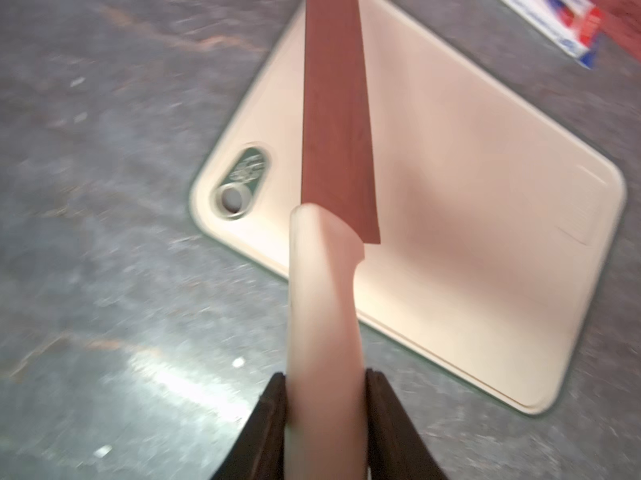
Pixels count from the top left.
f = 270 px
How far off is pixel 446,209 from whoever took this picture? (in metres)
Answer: about 0.263 m
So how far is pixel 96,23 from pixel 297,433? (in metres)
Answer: about 0.331 m
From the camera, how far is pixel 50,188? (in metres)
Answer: about 0.220 m
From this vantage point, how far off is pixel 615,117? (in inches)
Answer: about 12.0 in
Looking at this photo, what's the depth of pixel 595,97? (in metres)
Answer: about 0.302 m
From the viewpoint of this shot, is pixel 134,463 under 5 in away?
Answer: no
